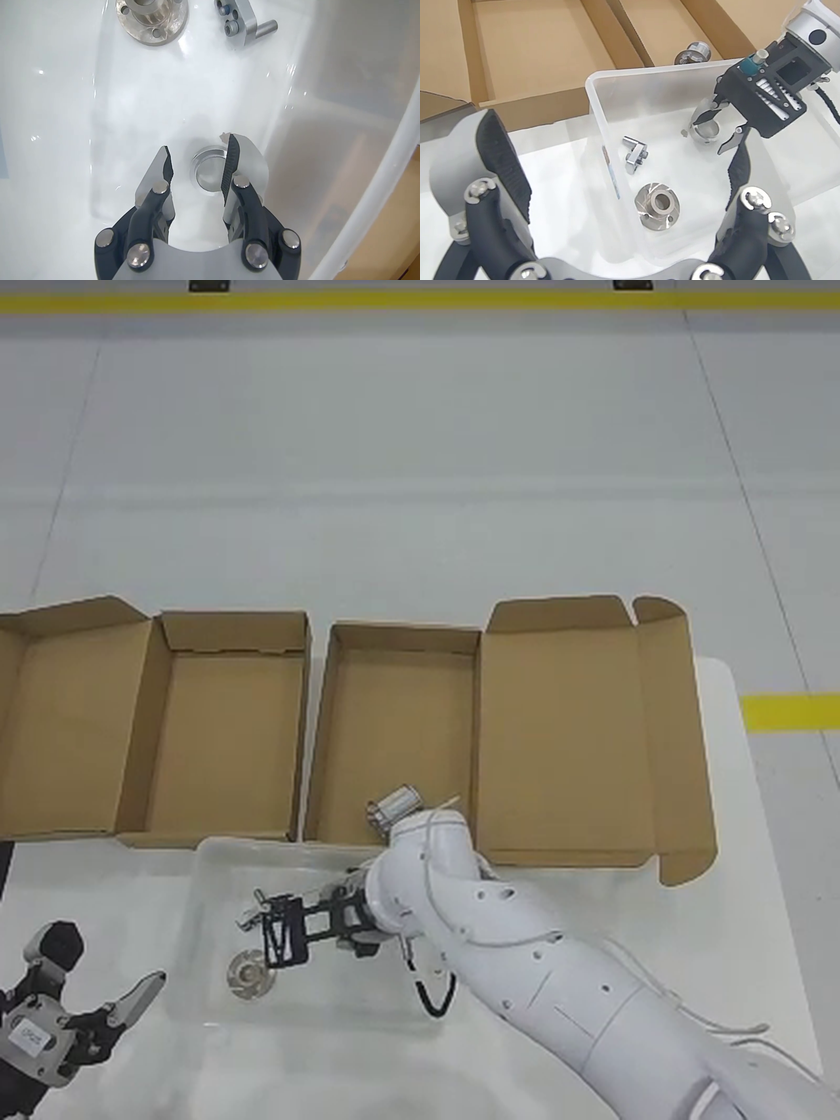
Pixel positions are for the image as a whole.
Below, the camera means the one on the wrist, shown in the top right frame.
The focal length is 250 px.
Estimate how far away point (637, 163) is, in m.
0.336
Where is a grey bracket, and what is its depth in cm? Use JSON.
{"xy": [634, 154], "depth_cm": 33.4}
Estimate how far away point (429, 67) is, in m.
0.289
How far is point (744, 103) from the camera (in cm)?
21.6
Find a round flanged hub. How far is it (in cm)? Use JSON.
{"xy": [657, 206], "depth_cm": 30.4}
